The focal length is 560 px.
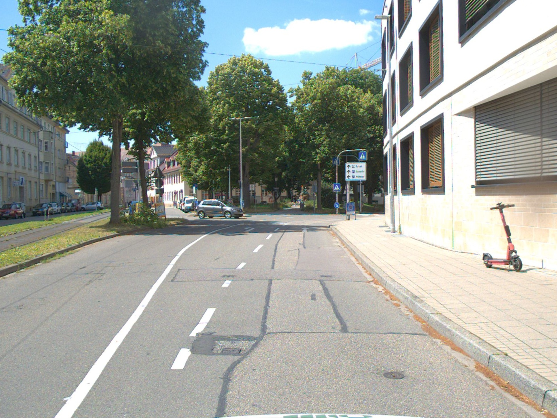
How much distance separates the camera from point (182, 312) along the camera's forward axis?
780 cm

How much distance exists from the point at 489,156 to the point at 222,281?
668 cm

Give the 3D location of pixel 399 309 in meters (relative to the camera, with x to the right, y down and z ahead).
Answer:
(1.73, 1.37, 7.99)

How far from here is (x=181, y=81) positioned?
29034mm

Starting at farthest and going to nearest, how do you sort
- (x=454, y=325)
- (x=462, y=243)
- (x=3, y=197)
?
(x=3, y=197)
(x=462, y=243)
(x=454, y=325)

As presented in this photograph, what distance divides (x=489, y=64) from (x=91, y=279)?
30.7 ft

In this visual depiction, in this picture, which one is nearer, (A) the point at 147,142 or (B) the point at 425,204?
(B) the point at 425,204

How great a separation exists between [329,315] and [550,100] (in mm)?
6070

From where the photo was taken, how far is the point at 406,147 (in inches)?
889

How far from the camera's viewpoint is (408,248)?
15.6 m

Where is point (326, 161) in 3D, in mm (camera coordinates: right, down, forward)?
(5795, -5521, 68135)

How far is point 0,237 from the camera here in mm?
26667

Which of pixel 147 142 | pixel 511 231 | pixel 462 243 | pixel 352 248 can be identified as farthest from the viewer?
pixel 147 142

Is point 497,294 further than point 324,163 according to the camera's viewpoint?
No

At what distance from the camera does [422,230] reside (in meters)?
18.6

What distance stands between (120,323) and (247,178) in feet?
184

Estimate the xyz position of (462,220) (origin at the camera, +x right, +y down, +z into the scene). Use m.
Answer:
(4.66, 0.28, 14.11)

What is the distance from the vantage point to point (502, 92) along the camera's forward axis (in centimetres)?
1151

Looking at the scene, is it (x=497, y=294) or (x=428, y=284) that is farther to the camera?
(x=428, y=284)

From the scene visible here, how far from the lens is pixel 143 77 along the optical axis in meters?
28.4

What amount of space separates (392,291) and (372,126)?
6473cm

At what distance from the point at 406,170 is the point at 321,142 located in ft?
136

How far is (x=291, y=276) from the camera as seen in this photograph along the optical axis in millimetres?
11334
